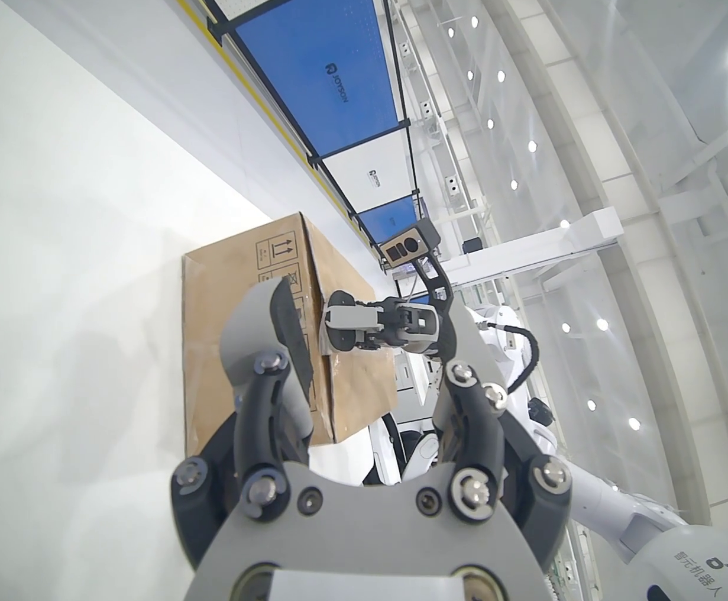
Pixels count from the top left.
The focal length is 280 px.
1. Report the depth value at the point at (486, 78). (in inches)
The camera is 213.5in from the point at (486, 78).
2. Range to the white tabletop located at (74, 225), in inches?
Close to 9.3in.
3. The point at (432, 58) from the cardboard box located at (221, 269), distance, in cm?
About 737.0cm apart.
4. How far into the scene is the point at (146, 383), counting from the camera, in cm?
About 26.2cm.
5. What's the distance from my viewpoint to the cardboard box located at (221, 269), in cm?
Approximately 32.1cm.
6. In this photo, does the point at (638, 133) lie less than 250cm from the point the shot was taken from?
no
